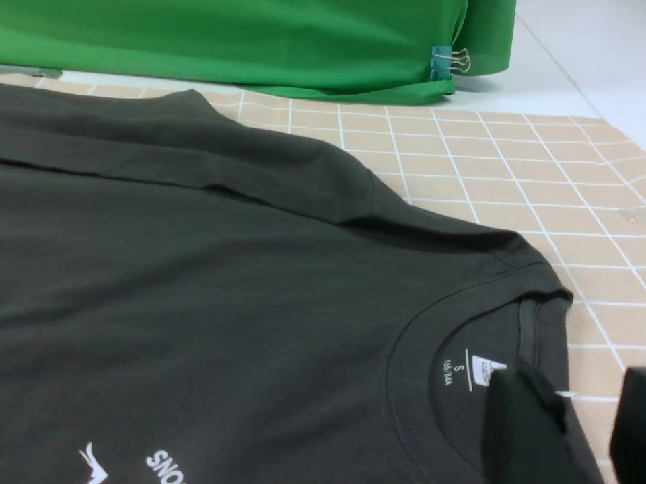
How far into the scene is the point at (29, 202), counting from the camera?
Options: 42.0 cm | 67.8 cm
42.0 cm

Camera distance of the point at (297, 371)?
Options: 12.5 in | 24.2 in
12.5 in

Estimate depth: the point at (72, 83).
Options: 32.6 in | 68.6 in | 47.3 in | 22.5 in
22.5 in

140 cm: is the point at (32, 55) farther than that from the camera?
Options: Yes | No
No

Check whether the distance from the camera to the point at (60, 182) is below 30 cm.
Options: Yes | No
No

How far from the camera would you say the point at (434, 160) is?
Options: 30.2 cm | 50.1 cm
50.1 cm

